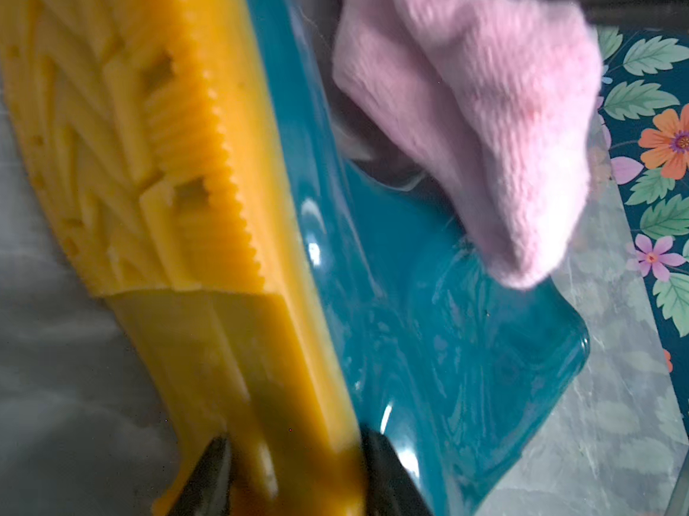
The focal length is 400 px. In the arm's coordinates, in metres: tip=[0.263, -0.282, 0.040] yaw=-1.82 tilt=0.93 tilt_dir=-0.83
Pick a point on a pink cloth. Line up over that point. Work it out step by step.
Pink cloth: pixel (470, 67)
Going straight down, the gripper lands at: (237, 429)
Gap right in the image ~ 0.035 m
Gap up in the image ~ 0.097 m
Image right, in the arm's axes = (cos(yaw), sin(yaw)) = (cos(-1.82), sin(-1.82)) = (-0.247, -0.969)
Image up, in the arm's axes = (-sin(yaw), cos(yaw)) = (0.969, -0.247)
Move = gap right * image right + gap up * image up = 0.035 * (-0.247, -0.969) + 0.097 * (0.969, -0.247) = (0.085, -0.058) m
Goal = tip + move = (0.263, -0.282) + (0.085, -0.058) = (0.348, -0.340) m
Length of the move = sqrt(0.085**2 + (-0.058)**2) = 0.103 m
Lined up before moving (within 0.02 m)? 0.103 >= 0.02, so no
